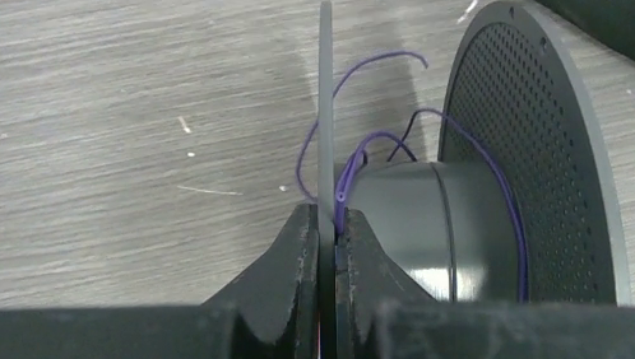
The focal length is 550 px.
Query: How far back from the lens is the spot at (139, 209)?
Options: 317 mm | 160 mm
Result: 317 mm
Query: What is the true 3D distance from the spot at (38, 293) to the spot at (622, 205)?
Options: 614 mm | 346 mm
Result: 346 mm
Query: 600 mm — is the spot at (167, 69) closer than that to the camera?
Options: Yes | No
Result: Yes
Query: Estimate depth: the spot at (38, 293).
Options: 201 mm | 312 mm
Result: 312 mm
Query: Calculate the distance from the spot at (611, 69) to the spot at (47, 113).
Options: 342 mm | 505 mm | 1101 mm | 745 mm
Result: 342 mm
